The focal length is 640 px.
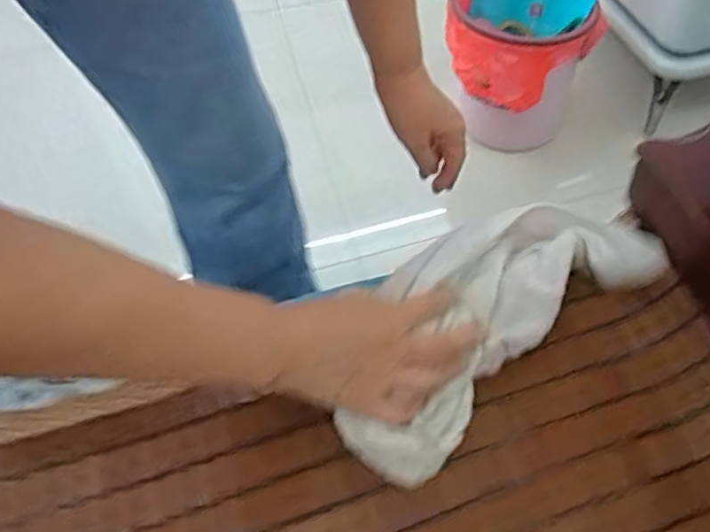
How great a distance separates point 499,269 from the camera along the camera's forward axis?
0.54 metres

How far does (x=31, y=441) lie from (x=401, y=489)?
0.27m

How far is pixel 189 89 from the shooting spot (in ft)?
1.91

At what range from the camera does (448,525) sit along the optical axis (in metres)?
0.46

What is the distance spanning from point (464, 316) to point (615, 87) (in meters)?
1.24

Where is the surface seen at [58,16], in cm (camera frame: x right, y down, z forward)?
(-25.7, -22.3, 57.6)

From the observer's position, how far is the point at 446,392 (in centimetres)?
49.1

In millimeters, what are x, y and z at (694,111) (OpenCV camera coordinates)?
(702, -318, 1204)

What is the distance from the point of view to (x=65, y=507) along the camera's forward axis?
1.611 ft

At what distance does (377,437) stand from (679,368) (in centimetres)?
24.5

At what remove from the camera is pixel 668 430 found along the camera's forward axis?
0.48m

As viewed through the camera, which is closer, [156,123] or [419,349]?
[419,349]

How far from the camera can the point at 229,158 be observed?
62.0cm

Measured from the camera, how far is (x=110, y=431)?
529 millimetres

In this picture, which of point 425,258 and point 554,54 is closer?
point 425,258

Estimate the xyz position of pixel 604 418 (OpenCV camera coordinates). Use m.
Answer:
(0.194, 0.115, 0.489)

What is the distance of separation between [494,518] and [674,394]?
0.17 meters

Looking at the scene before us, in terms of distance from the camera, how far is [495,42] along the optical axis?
104.8 centimetres

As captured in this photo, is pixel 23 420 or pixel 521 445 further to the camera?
pixel 23 420

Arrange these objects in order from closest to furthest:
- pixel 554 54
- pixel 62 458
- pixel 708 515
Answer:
1. pixel 708 515
2. pixel 62 458
3. pixel 554 54

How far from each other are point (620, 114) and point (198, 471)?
136.9cm

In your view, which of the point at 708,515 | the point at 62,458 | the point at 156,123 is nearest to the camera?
the point at 708,515

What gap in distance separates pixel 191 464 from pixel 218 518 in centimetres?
4.3
